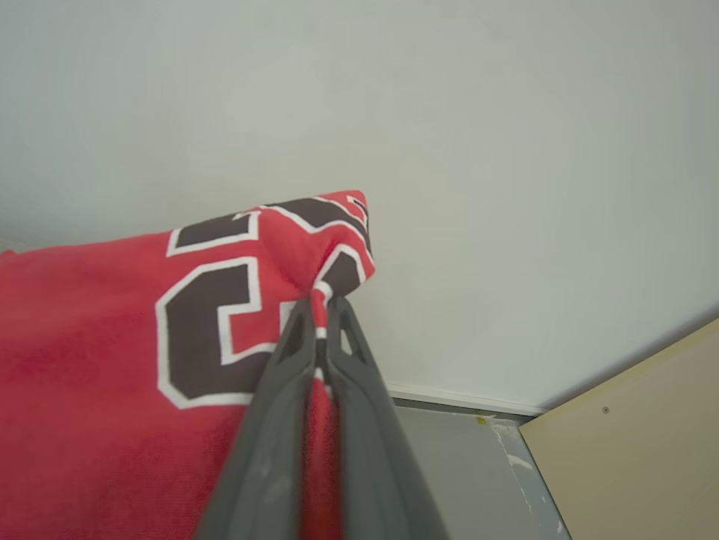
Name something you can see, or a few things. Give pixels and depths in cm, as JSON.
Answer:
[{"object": "beige panel", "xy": [701, 419], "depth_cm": 54.4}]

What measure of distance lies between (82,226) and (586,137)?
0.488m

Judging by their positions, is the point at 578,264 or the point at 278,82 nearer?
the point at 278,82

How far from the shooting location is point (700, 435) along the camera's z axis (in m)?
0.534

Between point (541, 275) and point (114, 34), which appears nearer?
point (114, 34)

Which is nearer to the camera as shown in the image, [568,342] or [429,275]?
[429,275]

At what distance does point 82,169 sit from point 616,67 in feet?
1.516

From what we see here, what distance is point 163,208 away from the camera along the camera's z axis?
333 mm

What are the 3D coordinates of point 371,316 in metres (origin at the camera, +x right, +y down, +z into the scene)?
(0.016, 0.061, 0.480)

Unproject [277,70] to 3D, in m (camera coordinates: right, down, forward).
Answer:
(-0.062, -0.150, 0.282)

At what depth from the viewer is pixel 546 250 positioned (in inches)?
18.07

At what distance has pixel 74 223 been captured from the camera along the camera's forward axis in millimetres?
325

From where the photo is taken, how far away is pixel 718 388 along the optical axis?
543mm

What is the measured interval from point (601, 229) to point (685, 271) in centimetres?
19.2

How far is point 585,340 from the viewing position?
0.607 m

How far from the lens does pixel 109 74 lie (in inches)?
10.23

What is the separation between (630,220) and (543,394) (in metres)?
0.401

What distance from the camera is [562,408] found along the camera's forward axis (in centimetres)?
72.6
